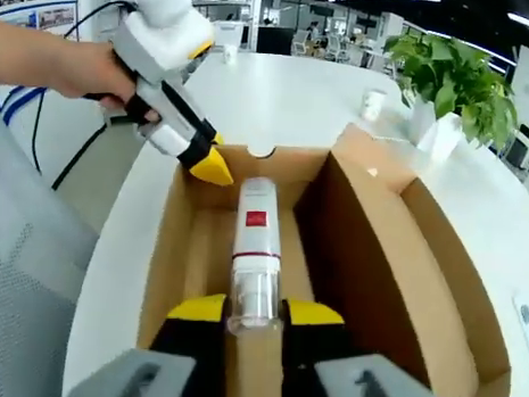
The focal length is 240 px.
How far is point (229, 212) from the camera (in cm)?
28.8
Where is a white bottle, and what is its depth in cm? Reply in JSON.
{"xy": [257, 248], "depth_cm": 13.4}
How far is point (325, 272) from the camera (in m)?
0.23
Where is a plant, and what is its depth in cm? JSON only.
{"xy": [446, 72], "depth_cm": 33.4}
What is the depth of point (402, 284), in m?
0.13
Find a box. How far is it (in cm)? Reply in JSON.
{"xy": [373, 250], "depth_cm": 16.4}
